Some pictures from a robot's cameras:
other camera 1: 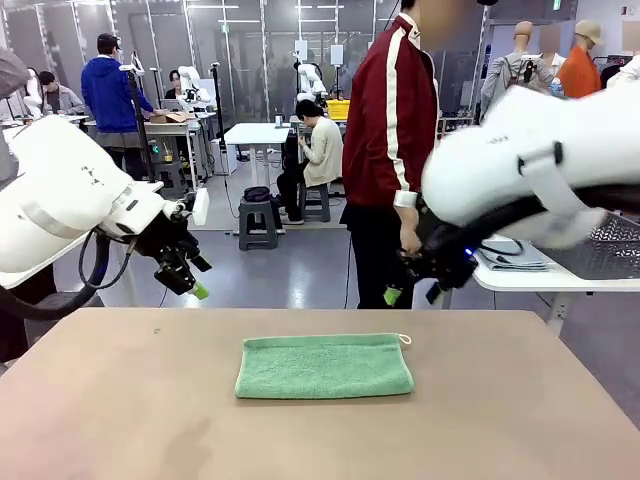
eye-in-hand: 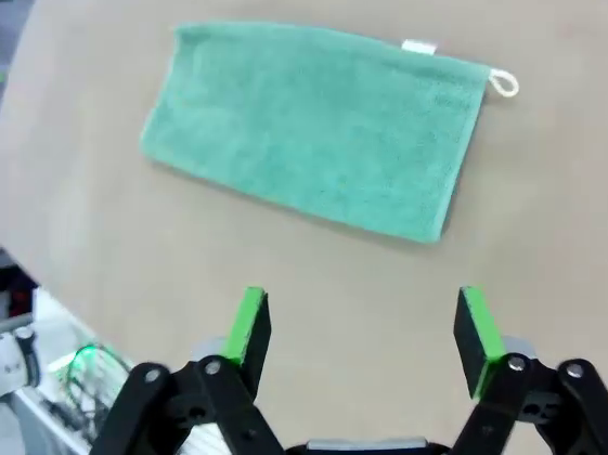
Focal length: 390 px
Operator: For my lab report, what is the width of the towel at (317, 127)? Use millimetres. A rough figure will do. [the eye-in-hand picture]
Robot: 179
